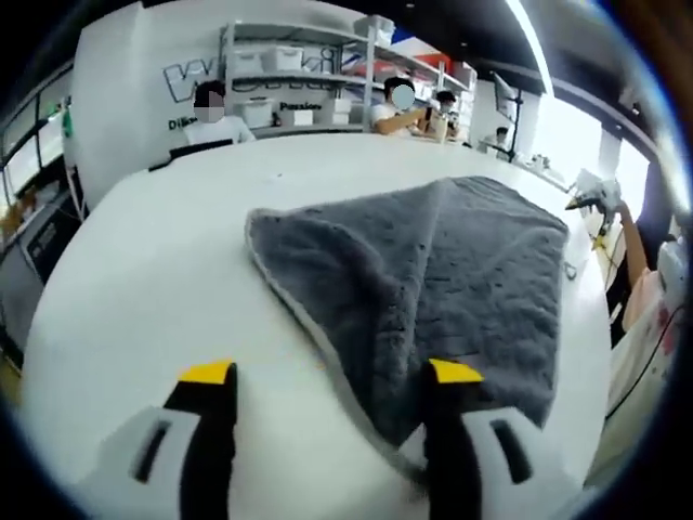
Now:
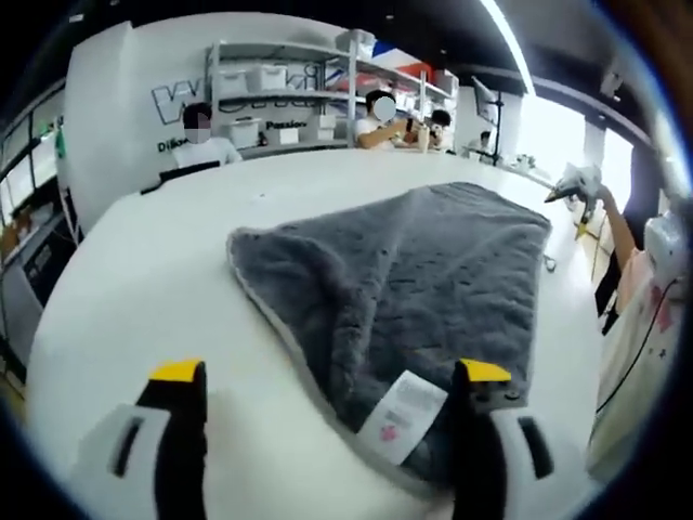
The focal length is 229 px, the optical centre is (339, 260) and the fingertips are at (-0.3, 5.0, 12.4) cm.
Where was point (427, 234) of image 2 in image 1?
[457, 229]
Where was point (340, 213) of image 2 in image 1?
[366, 199]
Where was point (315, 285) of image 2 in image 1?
[347, 278]
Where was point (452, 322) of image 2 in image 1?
[488, 327]
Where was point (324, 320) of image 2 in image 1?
[361, 320]
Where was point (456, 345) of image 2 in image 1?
[493, 352]
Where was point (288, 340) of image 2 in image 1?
[320, 342]
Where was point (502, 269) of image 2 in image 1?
[530, 273]
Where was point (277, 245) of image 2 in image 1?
[301, 230]
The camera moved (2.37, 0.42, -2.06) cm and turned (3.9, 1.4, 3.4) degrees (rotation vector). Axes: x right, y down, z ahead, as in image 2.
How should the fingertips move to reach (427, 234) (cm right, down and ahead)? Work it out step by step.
Match in image 1: (457, 229)
Lens distortion: too large to triangulate
Depth by eye ≈ 27.8 cm
Right of the camera ≈ 11.3 cm
Down from the camera ≈ -3.3 cm
Offset = (right, down, depth) - fingertips = (11.3, -3.3, 27.8) - (-0.3, 5.0, 12.4) = (11.6, -8.3, 15.4) cm
Between the fingers? no
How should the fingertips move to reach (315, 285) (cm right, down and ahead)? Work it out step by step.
Match in image 1: (347, 278)
Lens distortion: small
Corrected for the turn = (347, 278) rotated by (-3.9, -1.4, -3.4) degrees = (343, 293)
Disparity in x = 343 - 315 = 28 px
Pixels from centre = 343 - 339 = 4 px
Depth = (focal length · move right - pixels from centre · move ahead) / disparity = (229 · 2.37 - 4 · (-2.06)) / 28 = (542.73 - (-8.24)) / 28 = 550.97 / 28 = 19.7 cm
Right of the camera = (x - centre x) · depth / focal length = (315 - 339) · 19.7 / 229 = -2.1 cm
Down from the camera = (y - centre y) · depth / focal length = (285 - 260) · 19.7 / 229 = 2.2 cm
Offset = (right, down, depth) - fingertips = (-2.1, 2.2, 19.7) - (-0.3, 5.0, 12.4) = (-1.8, -2.8, 7.3) cm
Between the fingers? no
